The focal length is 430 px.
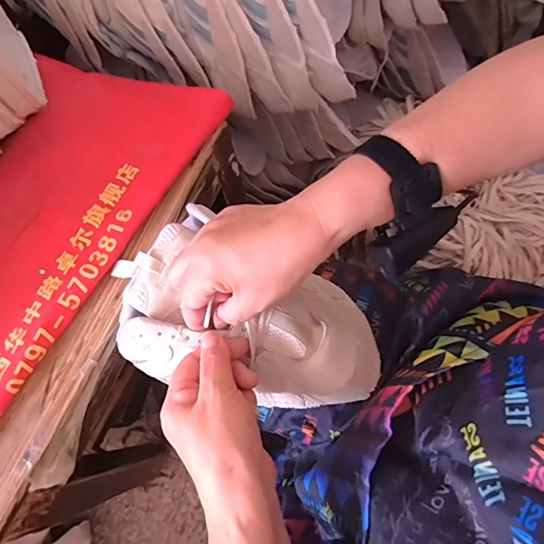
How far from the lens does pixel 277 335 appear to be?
1.159 feet

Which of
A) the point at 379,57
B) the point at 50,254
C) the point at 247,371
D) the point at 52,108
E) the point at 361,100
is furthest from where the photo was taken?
the point at 361,100

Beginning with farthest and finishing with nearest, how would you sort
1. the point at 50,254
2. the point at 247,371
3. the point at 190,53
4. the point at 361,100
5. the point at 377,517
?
the point at 361,100 > the point at 190,53 > the point at 50,254 > the point at 247,371 > the point at 377,517

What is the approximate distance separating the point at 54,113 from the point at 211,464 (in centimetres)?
38.7

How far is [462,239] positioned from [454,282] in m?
0.258

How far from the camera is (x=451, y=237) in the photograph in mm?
638

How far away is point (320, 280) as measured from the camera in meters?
0.421

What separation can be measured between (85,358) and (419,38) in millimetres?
762

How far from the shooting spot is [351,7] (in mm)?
667

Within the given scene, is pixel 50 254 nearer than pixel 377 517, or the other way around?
pixel 377 517

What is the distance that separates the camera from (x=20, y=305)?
15.25 inches

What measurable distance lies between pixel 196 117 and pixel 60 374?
0.917 feet

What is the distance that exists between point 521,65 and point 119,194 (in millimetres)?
350

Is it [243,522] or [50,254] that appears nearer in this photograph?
[243,522]

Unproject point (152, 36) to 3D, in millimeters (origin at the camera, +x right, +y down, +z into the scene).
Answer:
(-137, -271, 491)

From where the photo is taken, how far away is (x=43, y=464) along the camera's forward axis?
35.8 centimetres

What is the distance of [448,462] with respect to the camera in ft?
0.839

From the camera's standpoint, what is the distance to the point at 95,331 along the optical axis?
38.3cm

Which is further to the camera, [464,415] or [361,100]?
[361,100]

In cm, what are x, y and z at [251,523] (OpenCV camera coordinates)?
(-1.2, 15.1, 25.6)

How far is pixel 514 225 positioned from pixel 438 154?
1.564 feet

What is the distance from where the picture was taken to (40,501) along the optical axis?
1.244 ft

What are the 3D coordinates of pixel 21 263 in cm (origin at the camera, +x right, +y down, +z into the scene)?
(-23.5, -0.8, 40.0)
